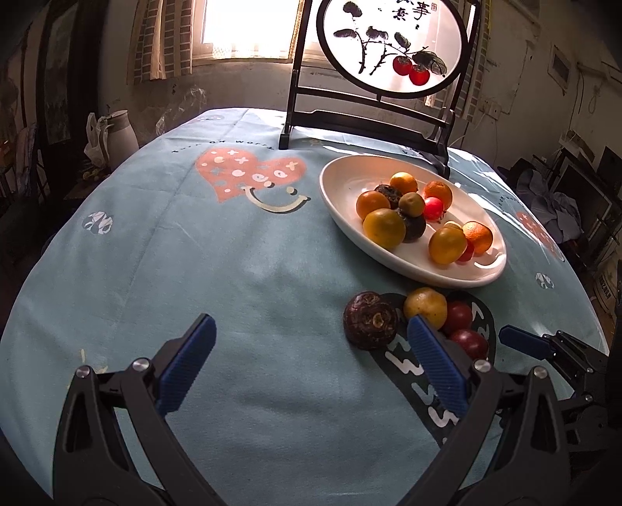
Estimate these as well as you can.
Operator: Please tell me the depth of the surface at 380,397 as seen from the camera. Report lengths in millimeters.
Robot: The camera is 133 millimeters from the surface at 380,397.
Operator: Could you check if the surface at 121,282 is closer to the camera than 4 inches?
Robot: no
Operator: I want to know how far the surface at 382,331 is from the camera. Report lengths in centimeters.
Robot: It's roughly 15.5 centimeters from the lens.
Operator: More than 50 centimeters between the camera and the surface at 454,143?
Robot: yes
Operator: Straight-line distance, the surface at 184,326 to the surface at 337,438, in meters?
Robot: They're about 0.128 meters apart.
